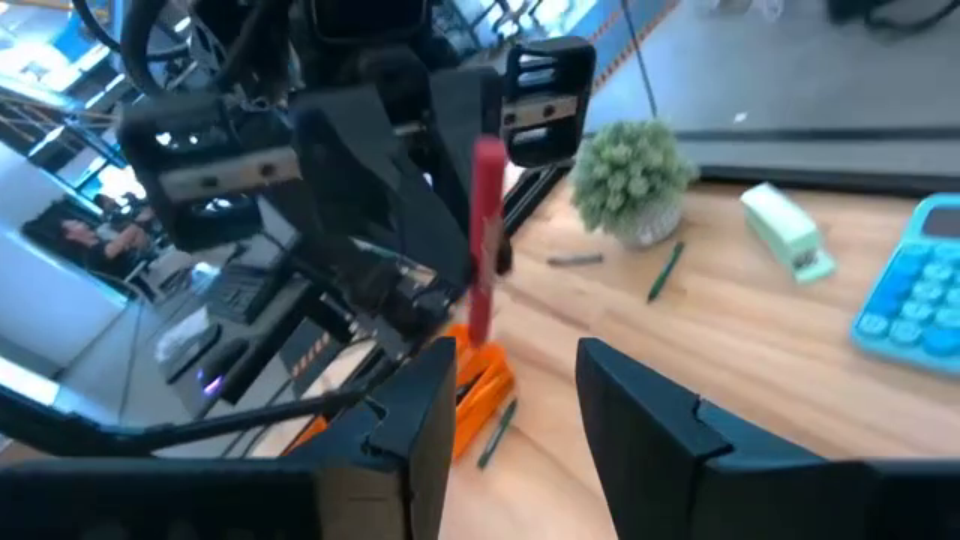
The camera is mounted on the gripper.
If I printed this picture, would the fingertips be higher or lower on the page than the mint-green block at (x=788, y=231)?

lower

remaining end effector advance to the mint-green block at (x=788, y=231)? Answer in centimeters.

33.2 cm

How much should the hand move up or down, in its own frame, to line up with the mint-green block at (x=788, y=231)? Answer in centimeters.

6.3 cm down

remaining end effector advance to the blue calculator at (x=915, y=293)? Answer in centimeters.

24.7 cm

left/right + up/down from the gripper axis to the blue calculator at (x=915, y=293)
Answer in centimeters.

32.7 cm right, 8.8 cm down

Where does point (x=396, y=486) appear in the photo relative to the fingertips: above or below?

below

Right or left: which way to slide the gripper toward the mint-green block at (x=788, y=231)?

right

